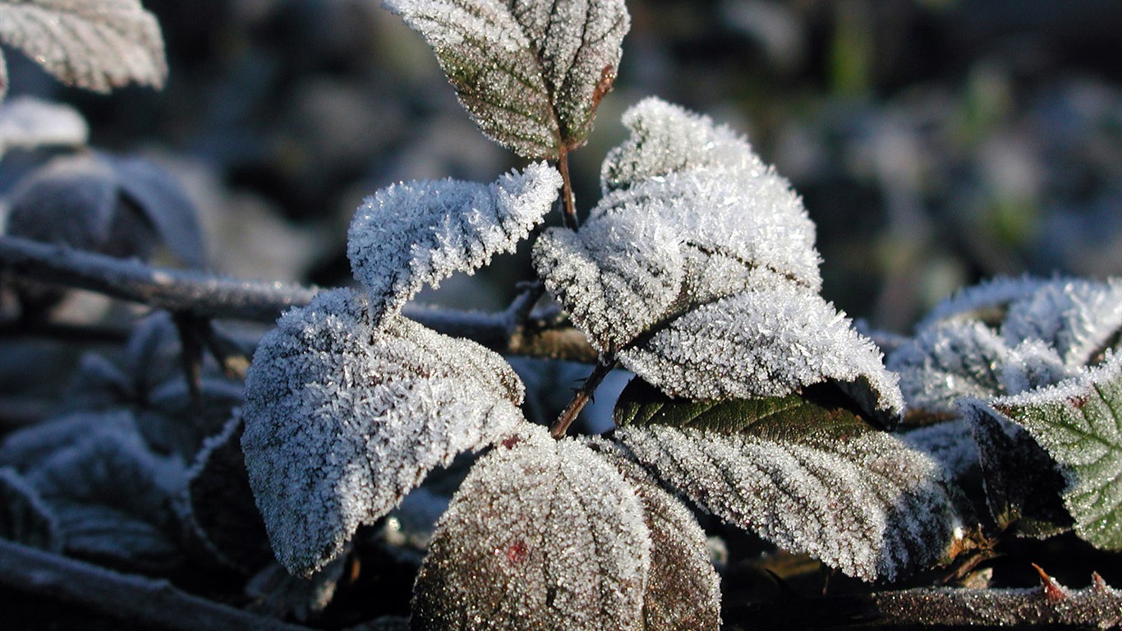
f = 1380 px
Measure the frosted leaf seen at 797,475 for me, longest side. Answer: 4.4 cm
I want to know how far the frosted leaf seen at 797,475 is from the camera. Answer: 16.5 cm
